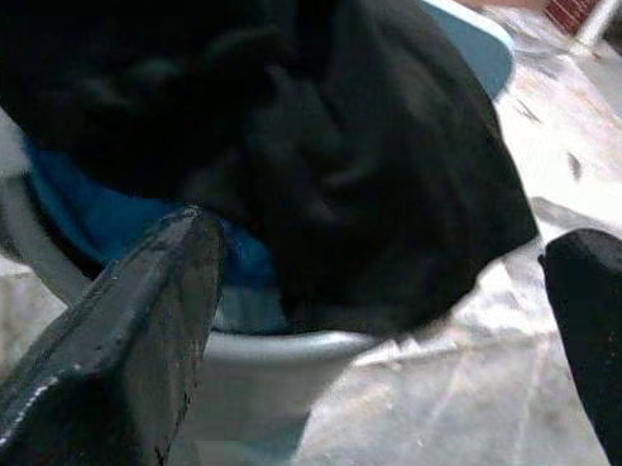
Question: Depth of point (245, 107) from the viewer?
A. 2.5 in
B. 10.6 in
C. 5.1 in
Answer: B.

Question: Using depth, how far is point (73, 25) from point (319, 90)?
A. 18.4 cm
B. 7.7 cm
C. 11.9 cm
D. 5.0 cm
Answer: C.

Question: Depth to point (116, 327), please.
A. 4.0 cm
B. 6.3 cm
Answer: B.

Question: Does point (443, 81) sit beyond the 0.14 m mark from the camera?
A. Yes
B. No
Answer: A.

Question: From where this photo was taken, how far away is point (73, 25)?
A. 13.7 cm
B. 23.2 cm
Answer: B.

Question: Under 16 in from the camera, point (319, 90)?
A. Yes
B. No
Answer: A.

